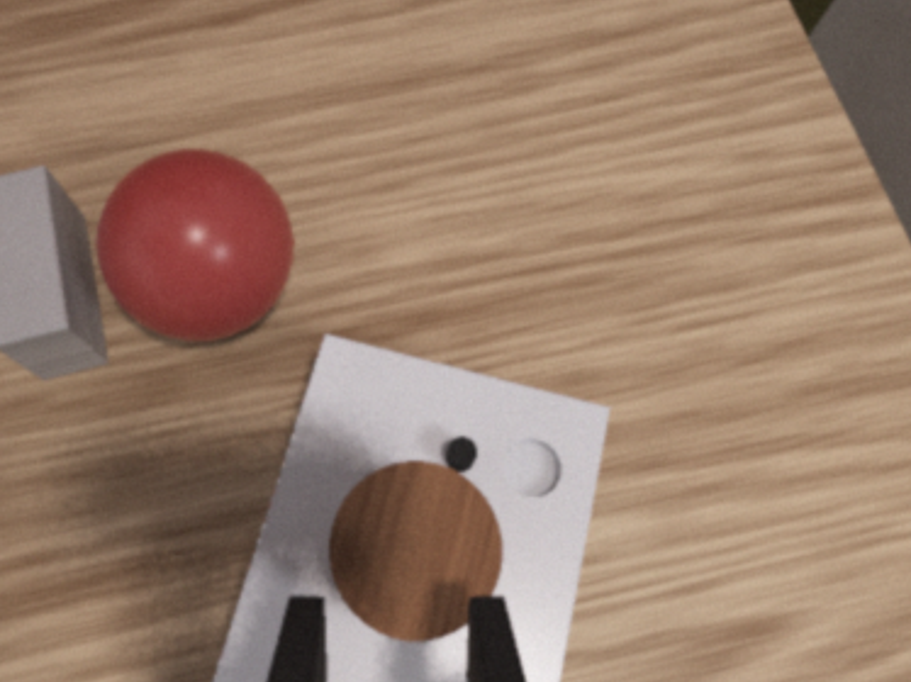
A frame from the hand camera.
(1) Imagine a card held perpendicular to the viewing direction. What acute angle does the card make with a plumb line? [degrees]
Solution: 71 deg
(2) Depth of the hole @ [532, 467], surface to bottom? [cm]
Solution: 0.6 cm
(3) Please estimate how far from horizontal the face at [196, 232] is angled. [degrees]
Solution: 23 deg
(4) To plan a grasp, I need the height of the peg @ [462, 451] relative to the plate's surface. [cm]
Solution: 1.0 cm
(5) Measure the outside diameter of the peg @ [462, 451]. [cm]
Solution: 0.9 cm
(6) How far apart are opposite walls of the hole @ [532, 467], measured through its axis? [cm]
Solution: 1.7 cm
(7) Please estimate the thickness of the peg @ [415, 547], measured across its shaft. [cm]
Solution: 4.0 cm
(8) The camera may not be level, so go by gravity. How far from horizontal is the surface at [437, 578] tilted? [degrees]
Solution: 0 deg
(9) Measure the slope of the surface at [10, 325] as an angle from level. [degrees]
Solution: 1 deg
